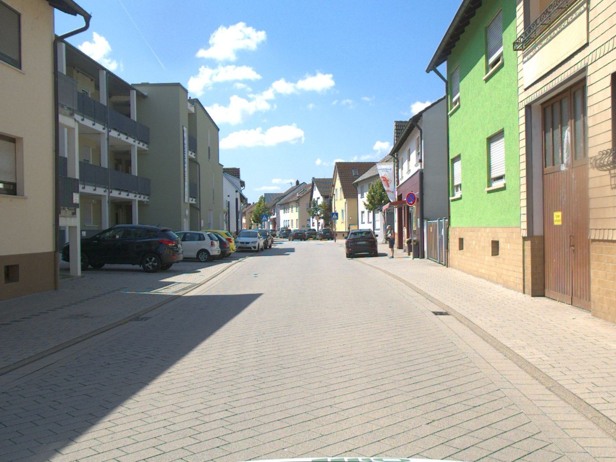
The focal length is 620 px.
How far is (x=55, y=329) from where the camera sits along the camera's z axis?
10.6 metres

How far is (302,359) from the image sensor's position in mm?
7462

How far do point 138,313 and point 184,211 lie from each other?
91.9ft

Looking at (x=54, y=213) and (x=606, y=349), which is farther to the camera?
(x=54, y=213)

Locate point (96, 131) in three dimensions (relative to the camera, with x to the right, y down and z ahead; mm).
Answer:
(-10467, -4712, 31128)

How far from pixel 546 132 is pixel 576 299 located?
3.57m

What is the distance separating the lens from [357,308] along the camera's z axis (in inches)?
487

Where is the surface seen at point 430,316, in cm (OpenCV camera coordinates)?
(223, 149, 1127)

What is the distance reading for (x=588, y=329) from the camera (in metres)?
8.94

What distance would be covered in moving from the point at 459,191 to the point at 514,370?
15.2 metres

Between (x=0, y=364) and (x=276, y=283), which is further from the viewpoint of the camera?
(x=276, y=283)

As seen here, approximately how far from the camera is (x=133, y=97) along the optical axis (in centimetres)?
3697

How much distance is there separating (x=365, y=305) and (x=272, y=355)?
5.51 m

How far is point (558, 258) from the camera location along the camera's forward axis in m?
12.5

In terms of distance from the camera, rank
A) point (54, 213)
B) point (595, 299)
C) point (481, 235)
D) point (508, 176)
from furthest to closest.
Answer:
1. point (481, 235)
2. point (54, 213)
3. point (508, 176)
4. point (595, 299)

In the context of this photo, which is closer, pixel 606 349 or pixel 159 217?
pixel 606 349

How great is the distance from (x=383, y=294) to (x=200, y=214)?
30.9 m

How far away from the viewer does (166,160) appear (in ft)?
129

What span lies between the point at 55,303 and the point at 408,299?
313 inches

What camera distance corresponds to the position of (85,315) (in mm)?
12218

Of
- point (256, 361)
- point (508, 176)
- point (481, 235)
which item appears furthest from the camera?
point (481, 235)

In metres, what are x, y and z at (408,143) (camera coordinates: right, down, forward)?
(5.83, -4.84, 35.79)

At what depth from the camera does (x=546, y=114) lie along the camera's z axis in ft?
43.0
